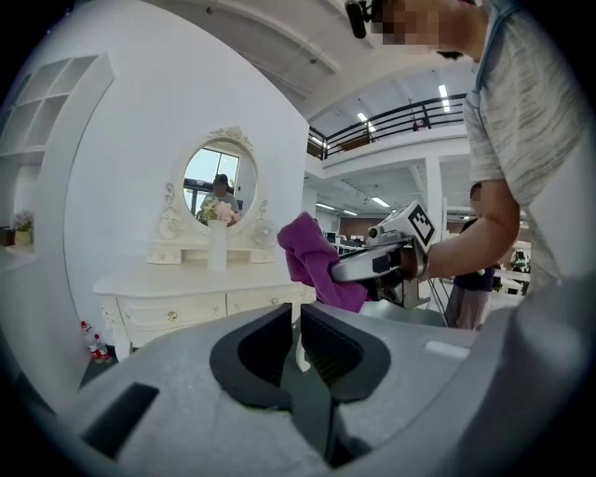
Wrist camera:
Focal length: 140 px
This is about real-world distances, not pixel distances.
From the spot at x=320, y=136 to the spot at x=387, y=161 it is 2.07 m.
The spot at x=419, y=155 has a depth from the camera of 1.65 m.
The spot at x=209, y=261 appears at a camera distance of 0.57 m.
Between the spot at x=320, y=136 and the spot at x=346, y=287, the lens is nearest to the spot at x=346, y=287.
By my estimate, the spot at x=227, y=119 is 0.70 m from the camera.
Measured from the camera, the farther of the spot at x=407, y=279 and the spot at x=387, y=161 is the spot at x=387, y=161.
